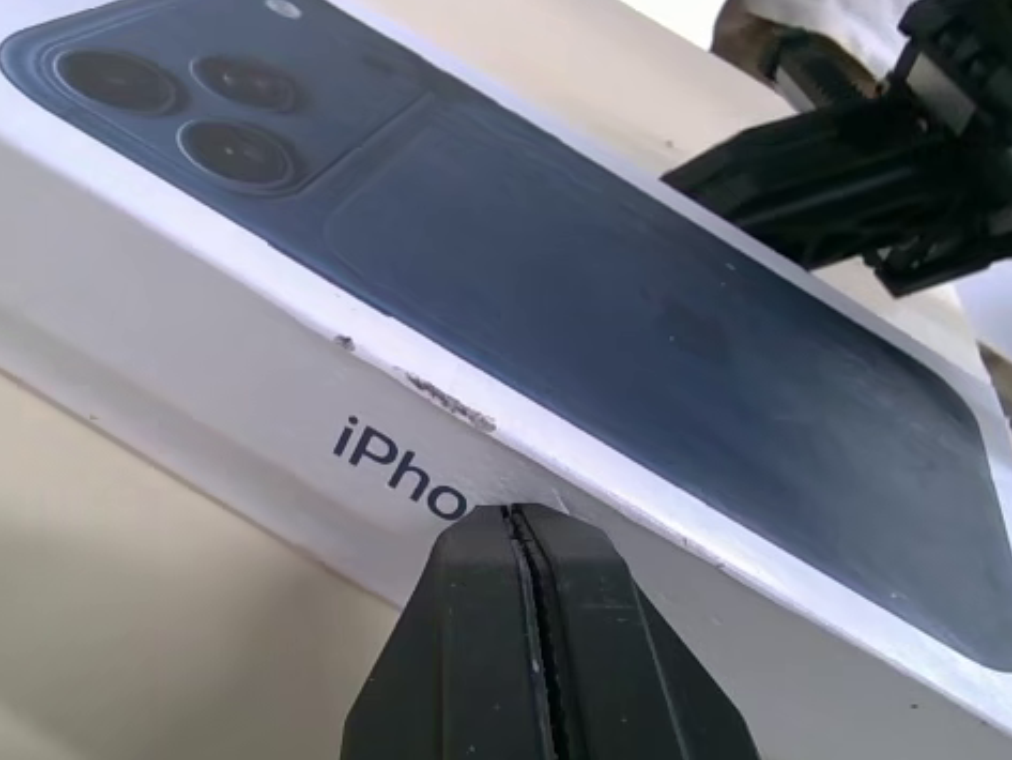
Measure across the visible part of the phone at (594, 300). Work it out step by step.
Actual span ≈ 16.2 cm
Opposite edges: (104, 6), (1008, 549)
Span in the image = √((1008 - 104)² + (549 - 6)²) = 1055 px
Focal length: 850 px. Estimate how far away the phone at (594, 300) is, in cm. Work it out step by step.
Distance = focal length × actual span / span in the image = 850 × 16.2 / 1055 = 13.1 cm
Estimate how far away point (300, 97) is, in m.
0.136
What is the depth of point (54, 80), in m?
0.111
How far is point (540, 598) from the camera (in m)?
0.074
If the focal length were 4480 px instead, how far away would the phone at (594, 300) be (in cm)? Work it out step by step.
Distance = focal length × actual span / span in the image = 4480 × 16.2 / 1055 = 68.8 cm
